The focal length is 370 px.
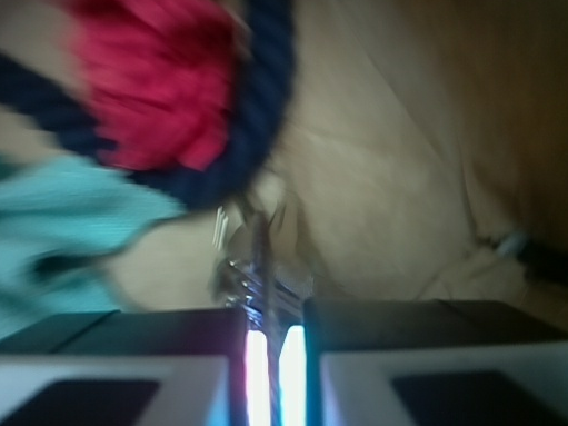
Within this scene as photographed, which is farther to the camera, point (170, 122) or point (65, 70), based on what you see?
point (65, 70)

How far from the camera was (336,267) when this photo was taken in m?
0.132

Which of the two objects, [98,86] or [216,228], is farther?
[216,228]

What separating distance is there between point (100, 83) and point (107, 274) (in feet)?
0.222

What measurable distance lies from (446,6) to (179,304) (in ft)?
0.435

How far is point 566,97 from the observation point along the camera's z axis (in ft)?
0.278

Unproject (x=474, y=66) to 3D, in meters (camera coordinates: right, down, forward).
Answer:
(0.061, -0.047, 0.116)

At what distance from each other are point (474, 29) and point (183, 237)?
0.115 metres

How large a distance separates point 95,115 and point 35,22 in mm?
47

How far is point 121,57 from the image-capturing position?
3.41 inches

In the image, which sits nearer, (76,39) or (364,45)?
(76,39)

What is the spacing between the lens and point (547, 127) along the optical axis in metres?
0.096

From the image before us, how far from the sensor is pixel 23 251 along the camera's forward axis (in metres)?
0.099

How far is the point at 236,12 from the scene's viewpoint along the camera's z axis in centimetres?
12.3

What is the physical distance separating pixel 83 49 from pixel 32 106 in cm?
4.4

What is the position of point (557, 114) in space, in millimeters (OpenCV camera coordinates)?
(69, -25, 90)

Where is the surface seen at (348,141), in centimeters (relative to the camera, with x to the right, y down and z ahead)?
(2.4, -2.6, 13.6)

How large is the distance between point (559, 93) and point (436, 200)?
0.057 meters

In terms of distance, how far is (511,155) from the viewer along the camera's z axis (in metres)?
0.116

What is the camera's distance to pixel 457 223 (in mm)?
136

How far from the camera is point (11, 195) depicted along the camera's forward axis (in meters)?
0.104
